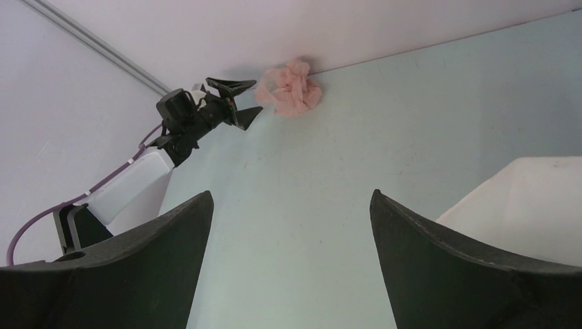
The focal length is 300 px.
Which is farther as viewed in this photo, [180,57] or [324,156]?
[180,57]

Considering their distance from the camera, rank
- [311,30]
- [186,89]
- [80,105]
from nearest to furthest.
[311,30], [80,105], [186,89]

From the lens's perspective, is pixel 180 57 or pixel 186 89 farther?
pixel 186 89

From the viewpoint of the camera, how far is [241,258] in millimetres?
696

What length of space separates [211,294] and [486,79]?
0.752m

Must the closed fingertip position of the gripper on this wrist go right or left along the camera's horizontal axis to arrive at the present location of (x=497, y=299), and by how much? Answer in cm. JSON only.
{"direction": "right", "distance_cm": 4.2}

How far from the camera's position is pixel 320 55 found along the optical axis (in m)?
0.760

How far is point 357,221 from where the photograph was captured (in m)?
0.589

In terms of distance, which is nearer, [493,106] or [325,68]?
[493,106]

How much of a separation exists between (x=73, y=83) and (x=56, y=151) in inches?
7.53

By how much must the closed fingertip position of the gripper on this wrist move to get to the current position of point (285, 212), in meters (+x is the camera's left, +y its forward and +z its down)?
(0.018, 0.536, 0.094)

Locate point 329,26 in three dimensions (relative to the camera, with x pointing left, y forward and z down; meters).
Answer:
(-0.083, 0.673, -0.316)

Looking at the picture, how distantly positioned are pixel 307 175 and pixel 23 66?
2.414ft

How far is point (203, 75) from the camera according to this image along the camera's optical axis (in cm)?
91.4

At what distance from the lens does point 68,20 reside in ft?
2.553

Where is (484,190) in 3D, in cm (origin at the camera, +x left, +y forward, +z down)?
(-15.7, 24.1, 2.1)

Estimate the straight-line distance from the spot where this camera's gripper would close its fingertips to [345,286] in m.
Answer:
0.462

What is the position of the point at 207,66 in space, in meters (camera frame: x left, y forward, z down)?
(0.254, 0.874, -0.292)

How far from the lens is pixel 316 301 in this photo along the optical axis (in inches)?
22.26

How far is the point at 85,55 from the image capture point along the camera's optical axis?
2.701ft

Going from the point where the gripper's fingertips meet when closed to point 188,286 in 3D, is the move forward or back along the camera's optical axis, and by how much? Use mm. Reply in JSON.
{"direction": "back", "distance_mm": 35}

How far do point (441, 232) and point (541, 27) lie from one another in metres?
0.693

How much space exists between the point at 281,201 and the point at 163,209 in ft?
1.470

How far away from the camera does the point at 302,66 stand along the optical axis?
0.736 m

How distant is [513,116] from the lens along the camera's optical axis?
521 mm

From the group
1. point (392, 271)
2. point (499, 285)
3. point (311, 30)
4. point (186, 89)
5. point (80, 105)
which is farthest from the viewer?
point (186, 89)

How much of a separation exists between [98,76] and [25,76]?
0.169m
